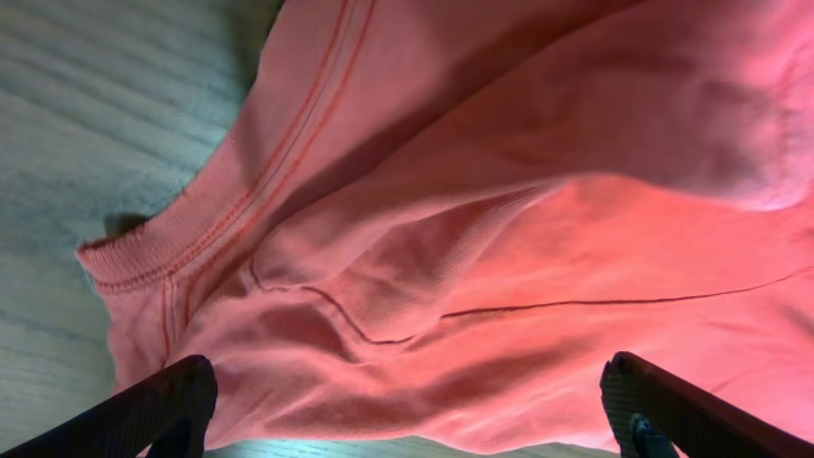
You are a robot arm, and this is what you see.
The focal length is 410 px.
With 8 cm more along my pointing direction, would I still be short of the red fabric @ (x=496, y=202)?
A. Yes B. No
B
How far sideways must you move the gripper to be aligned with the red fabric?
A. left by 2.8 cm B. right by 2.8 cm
B
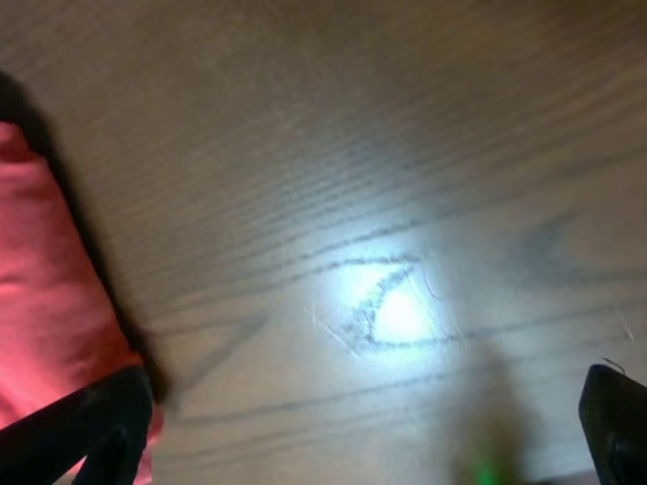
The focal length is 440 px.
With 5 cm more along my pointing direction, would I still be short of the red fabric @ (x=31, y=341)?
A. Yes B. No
A
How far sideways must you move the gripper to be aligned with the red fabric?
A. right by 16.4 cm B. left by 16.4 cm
B
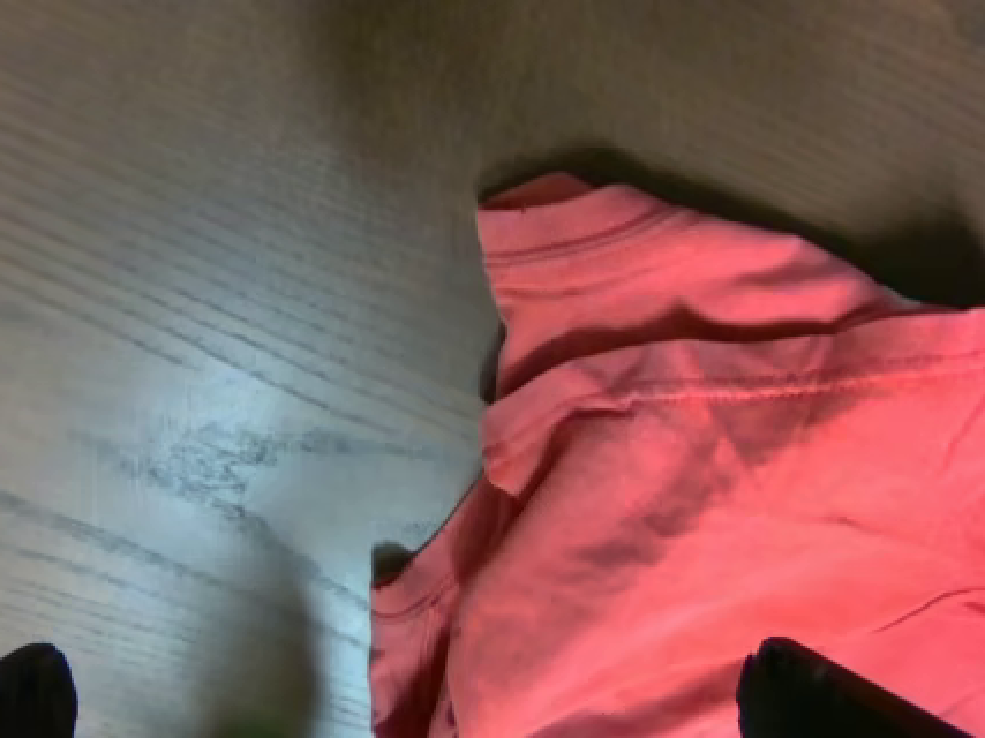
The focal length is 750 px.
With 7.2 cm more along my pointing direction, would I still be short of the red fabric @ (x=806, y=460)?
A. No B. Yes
B
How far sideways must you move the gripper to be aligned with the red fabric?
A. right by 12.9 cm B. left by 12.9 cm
A
